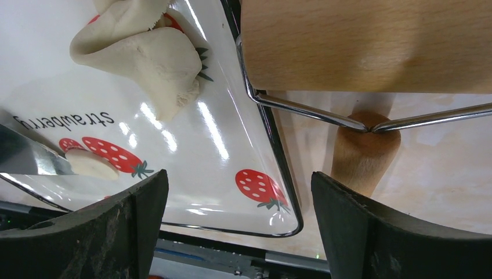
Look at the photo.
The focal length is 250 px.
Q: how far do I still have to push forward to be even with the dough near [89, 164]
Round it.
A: 0.06 m or so.
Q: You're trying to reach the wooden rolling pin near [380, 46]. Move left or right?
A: The wooden rolling pin near [380, 46]? right.
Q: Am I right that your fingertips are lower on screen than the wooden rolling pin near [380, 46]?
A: Yes.
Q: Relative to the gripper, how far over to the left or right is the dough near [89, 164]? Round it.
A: 0.15 m to the left, approximately.
